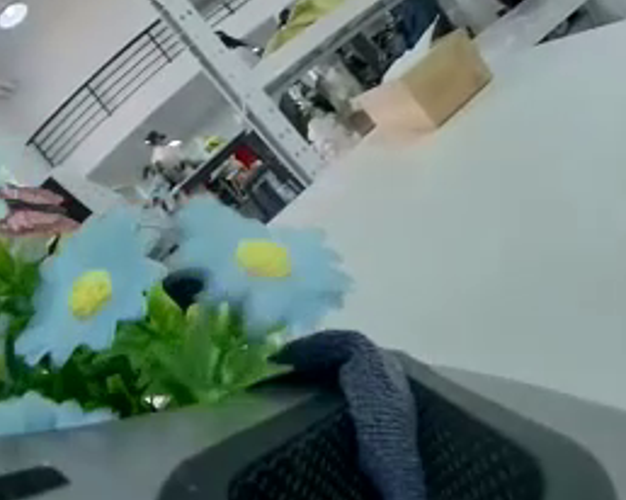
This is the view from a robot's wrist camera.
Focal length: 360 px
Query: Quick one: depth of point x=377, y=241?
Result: 32.8 cm.
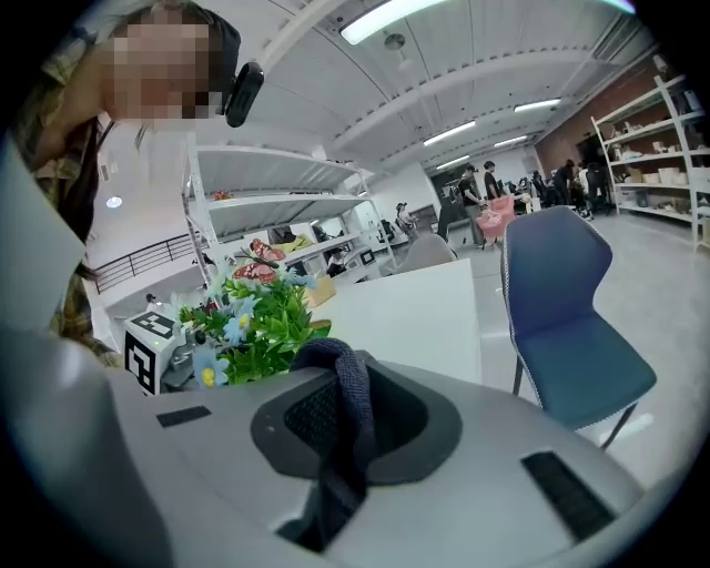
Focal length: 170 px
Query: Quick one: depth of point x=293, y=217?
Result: 169.9 cm.
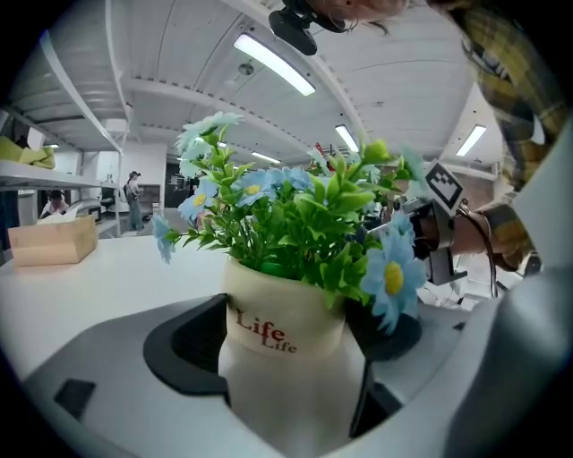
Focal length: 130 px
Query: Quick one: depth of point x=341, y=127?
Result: 221.2 cm.
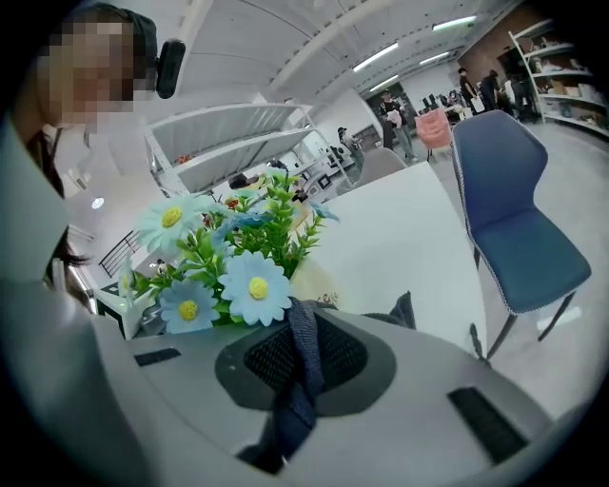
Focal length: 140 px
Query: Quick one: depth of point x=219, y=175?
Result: 125.5 cm.
